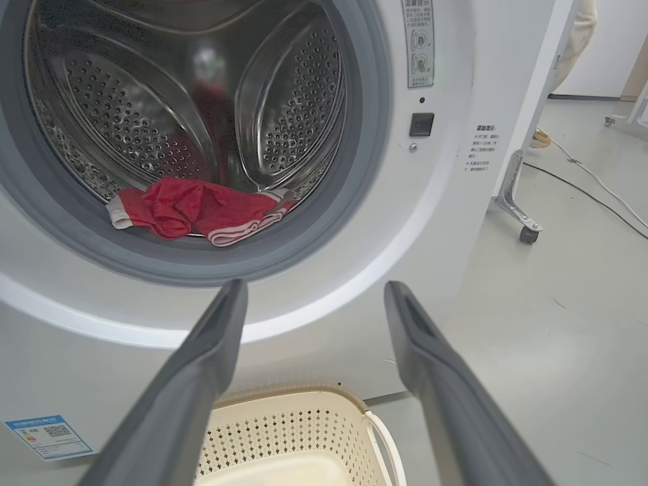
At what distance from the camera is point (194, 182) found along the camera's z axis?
0.438 meters

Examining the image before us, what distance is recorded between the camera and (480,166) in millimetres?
335

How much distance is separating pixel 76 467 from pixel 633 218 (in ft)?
5.562

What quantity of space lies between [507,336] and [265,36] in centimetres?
72.8

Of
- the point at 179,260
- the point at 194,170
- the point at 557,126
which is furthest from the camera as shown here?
the point at 557,126

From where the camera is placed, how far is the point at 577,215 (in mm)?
1187

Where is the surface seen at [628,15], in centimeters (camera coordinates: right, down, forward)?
(212.0, -159.0, 230.6)

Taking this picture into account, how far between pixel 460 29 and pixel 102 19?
0.512m

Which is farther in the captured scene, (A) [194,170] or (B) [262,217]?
(A) [194,170]

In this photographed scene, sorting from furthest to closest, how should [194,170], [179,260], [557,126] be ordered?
[557,126], [194,170], [179,260]

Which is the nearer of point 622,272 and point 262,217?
point 262,217

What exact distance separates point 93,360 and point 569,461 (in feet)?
2.224

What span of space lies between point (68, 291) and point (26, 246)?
0.056 metres

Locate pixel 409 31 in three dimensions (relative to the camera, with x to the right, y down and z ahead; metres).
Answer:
(0.067, -0.165, 0.270)

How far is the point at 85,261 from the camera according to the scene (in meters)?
0.310

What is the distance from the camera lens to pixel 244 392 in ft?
1.410

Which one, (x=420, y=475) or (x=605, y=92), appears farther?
(x=605, y=92)

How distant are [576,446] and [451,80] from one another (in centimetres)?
59.8

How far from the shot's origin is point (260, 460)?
0.462m

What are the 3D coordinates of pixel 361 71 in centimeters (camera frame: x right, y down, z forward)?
(3.0, -13.5, 27.4)

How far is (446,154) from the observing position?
330 millimetres

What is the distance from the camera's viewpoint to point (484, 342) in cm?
69.7

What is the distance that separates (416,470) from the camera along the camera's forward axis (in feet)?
1.567
